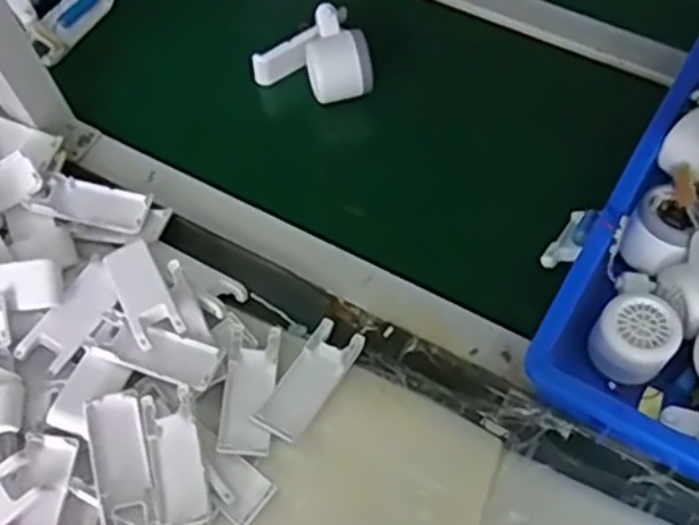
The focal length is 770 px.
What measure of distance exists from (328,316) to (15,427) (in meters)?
0.245

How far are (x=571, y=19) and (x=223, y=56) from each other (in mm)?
346

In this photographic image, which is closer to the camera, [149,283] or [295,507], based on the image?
[295,507]

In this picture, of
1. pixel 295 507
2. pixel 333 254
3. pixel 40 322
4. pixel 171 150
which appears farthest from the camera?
pixel 171 150

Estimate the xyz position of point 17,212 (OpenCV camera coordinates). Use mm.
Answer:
(-284, -42, 663)

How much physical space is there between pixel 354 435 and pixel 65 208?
0.321 m

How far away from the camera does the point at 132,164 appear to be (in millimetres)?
727

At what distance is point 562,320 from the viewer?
1.785 ft

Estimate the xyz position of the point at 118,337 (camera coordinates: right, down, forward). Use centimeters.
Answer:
(-18.0, 5.9, 59.4)

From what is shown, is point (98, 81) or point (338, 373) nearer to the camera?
point (338, 373)

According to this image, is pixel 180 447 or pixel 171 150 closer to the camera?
pixel 180 447

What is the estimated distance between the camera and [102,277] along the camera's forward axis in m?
0.621

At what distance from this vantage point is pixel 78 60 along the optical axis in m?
0.803

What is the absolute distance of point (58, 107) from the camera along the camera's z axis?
0.716 metres

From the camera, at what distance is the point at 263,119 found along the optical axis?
77.0 cm

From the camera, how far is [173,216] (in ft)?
2.190

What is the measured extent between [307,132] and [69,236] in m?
0.246

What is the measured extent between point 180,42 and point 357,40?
20.2 cm

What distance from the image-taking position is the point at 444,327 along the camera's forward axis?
2.028 feet

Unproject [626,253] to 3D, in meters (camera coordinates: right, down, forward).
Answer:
(0.217, -0.006, 0.602)

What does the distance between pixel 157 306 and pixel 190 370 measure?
6.0 centimetres

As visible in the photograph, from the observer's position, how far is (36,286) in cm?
59.9

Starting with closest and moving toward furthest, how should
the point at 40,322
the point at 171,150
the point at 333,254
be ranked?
1. the point at 40,322
2. the point at 333,254
3. the point at 171,150
